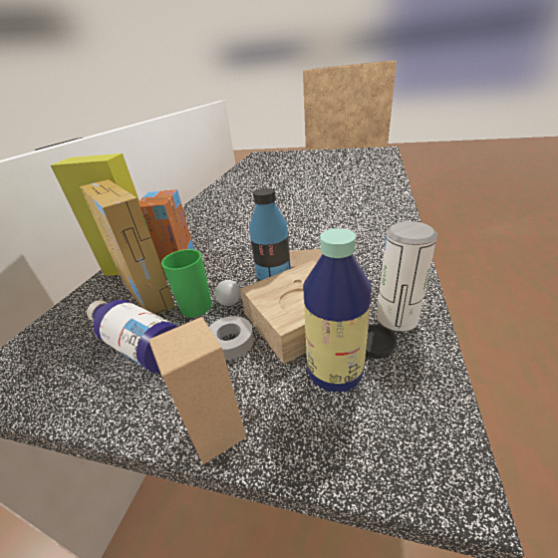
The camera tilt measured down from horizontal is 34°.
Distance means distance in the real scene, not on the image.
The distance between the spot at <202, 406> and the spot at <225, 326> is 171 mm.
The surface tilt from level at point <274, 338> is 89°.
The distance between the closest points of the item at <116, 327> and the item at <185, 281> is 42 mm.
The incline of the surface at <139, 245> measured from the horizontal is 90°.
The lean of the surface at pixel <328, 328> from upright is 0°.
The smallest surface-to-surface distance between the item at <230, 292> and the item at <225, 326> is 35 mm.
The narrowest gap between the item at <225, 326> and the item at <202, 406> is 64 mm.
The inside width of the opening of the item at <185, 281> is 50 mm.
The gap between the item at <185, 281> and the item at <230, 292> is 8 mm.
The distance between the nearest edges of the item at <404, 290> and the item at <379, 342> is 5 mm.
